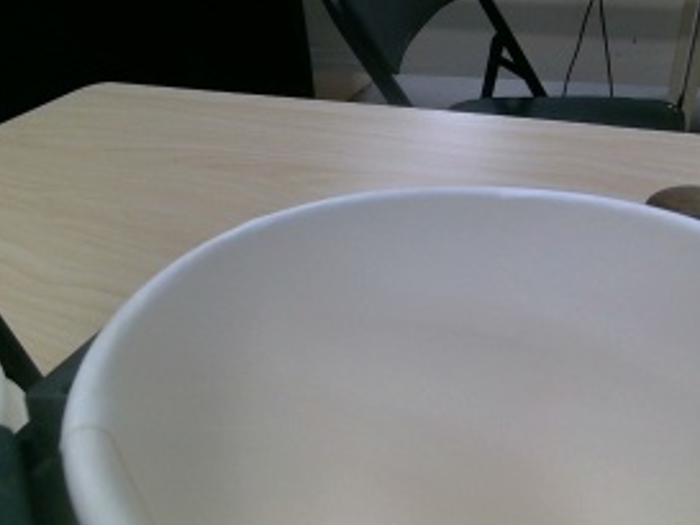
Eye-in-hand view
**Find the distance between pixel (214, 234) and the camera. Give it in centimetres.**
30.7 centimetres.

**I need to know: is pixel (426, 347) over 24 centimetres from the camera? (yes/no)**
No.

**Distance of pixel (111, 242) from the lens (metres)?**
0.320 metres.

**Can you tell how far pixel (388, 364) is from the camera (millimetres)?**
98 millimetres.

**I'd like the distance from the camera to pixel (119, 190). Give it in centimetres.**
37.0 centimetres.

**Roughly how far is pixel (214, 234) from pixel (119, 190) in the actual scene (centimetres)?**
10.2 centimetres.

